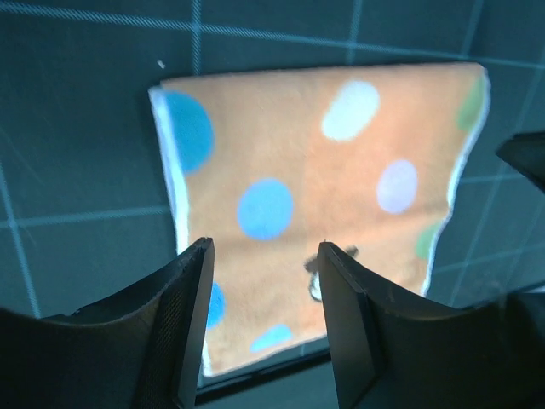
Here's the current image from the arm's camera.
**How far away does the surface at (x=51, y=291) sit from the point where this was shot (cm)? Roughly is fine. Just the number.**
21

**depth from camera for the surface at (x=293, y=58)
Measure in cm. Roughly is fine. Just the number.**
21

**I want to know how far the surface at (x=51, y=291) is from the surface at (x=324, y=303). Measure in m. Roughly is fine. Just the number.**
0.18

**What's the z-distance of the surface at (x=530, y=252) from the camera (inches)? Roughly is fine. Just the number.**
18

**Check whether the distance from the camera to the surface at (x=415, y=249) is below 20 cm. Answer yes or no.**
No

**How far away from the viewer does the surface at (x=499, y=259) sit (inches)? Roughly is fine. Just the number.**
17

